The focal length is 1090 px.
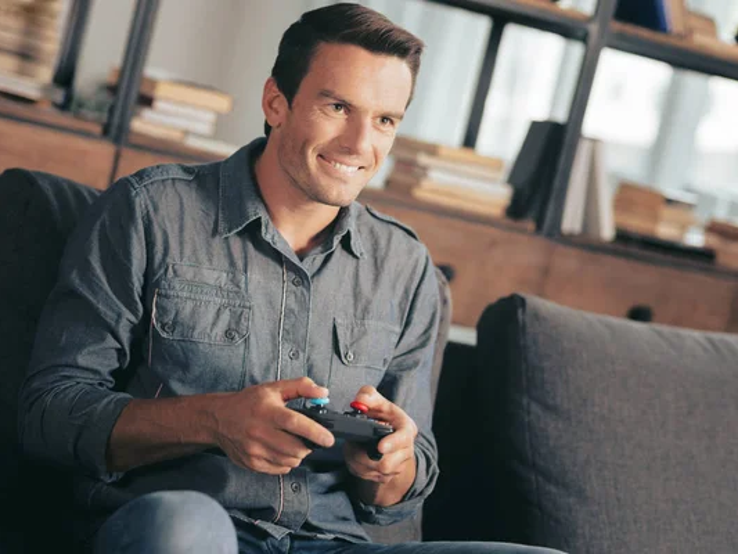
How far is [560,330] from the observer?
1.58 m

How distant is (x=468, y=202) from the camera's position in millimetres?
2654

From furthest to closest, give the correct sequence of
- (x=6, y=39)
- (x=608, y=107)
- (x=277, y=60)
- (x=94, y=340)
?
(x=608, y=107)
(x=6, y=39)
(x=277, y=60)
(x=94, y=340)

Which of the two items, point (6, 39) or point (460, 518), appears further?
point (6, 39)

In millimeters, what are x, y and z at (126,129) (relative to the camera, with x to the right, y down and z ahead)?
(-523, -318, 2347)

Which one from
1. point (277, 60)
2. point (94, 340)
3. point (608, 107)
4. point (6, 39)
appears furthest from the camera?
point (608, 107)

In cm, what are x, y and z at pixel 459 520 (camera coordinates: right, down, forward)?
(13, 36, 163)

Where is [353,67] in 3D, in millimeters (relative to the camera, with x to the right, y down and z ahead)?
(-19, -268, 1393)

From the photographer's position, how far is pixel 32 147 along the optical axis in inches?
88.9

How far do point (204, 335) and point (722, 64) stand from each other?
1.92 metres

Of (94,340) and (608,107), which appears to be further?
(608,107)

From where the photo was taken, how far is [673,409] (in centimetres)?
156

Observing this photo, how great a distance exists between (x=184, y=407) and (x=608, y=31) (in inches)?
71.2

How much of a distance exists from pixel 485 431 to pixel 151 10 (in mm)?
1249

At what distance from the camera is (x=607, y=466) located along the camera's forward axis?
1499 millimetres

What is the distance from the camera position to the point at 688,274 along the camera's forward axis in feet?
9.19

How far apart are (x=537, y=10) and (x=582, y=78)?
0.19 metres

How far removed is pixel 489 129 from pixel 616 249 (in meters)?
0.97

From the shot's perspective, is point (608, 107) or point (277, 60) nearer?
point (277, 60)

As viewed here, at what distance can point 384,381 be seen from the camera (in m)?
1.46

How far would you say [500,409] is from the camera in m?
1.55

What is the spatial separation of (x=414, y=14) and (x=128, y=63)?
56.3 inches

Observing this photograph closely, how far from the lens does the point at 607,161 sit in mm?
2726
